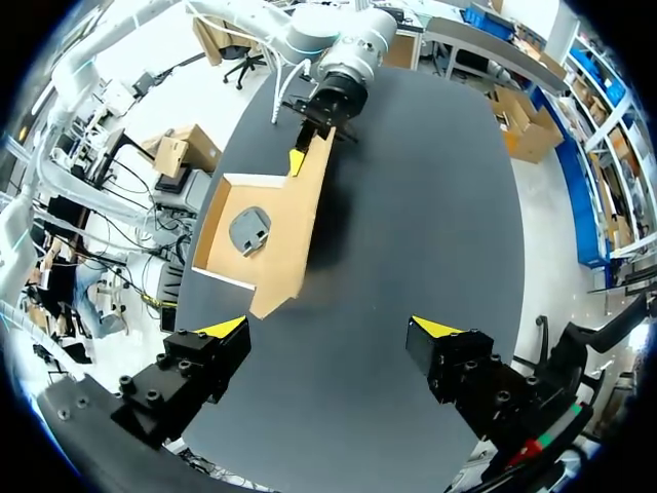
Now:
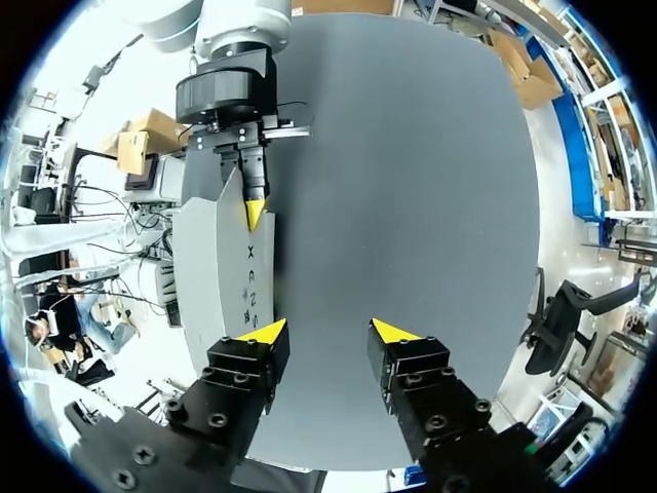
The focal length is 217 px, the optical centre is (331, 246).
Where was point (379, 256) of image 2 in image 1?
[361, 232]
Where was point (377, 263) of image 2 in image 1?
[359, 238]
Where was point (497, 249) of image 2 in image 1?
[477, 241]
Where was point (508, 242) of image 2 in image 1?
[489, 237]
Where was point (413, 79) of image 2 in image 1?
[403, 111]
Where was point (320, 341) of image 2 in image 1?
[298, 308]
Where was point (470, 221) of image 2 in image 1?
[447, 213]
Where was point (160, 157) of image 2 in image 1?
[193, 169]
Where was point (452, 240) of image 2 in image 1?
[429, 227]
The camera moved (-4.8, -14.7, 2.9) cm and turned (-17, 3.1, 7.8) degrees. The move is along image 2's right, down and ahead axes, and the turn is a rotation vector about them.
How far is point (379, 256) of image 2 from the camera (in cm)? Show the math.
In image 1: (361, 232)
Lens distortion: small
With the camera's turn undone = (361, 232) rotated by (17, -3.1, -7.8) degrees = (344, 161)
Shift in y = 161 − 256 = -95 px
Pixels from centre = 161 − 246 = -85 px
Depth = (focal length × move down − pixels from centre × move ahead) ÷ shift = (217 × (-14.7) − (-85) × 2.9) ÷ (-95) = (-3189.9 − (-246.5)) ÷ (-95) = -2943.4 ÷ (-95) = 31.0 cm
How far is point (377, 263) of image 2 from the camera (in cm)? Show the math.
In image 1: (359, 238)
Lens distortion: small
With the camera's turn undone = (359, 238) rotated by (17, -3.1, -7.8) degrees = (342, 168)
Shift in y = 168 − 263 = -95 px
Pixels from centre = 168 − 246 = -78 px
Depth = (focal length × move down − pixels from centre × move ahead) ÷ shift = (217 × (-14.7) − (-78) × 2.9) ÷ (-95) = (-3189.9 − (-226.2)) ÷ (-95) = -2963.7 ÷ (-95) = 31.2 cm
